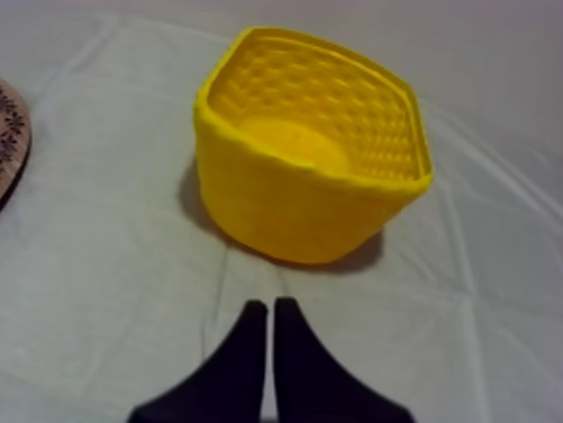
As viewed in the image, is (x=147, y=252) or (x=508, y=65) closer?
(x=147, y=252)

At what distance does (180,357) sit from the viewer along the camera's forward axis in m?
0.265

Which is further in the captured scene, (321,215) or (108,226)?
(108,226)

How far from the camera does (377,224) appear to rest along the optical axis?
31.0 cm

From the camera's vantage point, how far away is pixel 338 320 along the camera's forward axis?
0.322m

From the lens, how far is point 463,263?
407 millimetres

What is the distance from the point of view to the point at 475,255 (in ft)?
1.385

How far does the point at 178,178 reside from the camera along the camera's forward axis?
375mm

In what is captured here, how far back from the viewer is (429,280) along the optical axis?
37.7cm

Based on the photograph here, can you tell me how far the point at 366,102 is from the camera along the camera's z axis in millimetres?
442

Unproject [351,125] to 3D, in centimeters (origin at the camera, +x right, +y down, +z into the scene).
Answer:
(7.4, -9.2, 45.9)

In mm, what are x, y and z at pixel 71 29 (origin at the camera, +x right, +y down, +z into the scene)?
(-287, -247, 508)

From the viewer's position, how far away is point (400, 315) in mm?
341

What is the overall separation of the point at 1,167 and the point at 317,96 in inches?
12.62

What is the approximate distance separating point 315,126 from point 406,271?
0.191m

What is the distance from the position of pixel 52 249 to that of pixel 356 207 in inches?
8.65

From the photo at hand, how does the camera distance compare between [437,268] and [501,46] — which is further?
[501,46]

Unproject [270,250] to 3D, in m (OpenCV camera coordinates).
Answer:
(-0.009, 0.029, 0.332)

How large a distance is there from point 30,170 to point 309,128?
29.1 cm

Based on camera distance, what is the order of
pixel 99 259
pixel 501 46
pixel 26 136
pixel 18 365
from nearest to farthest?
pixel 18 365 < pixel 99 259 < pixel 26 136 < pixel 501 46

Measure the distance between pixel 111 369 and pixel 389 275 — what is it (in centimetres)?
23.8

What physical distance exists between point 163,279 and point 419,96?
50.6 cm

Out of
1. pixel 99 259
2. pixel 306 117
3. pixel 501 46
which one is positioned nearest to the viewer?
pixel 99 259
